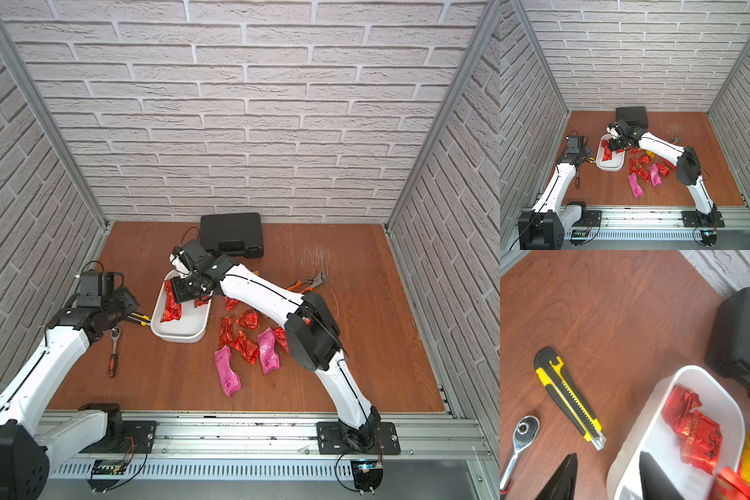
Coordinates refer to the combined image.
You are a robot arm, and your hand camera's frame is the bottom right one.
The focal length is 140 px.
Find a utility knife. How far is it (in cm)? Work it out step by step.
Location: (568, 399)
Endpoints: (539, 350), (599, 449)
Size in pixels = √((599 - 539)² + (449 - 350)²) = 116 px
Real size ≈ 16.5 cm
Depth = focal length · real size / size in pixels = 140 · 16.5 / 116 = 19.9 cm
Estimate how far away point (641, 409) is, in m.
0.26
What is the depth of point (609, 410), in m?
0.24
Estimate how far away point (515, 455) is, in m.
0.18
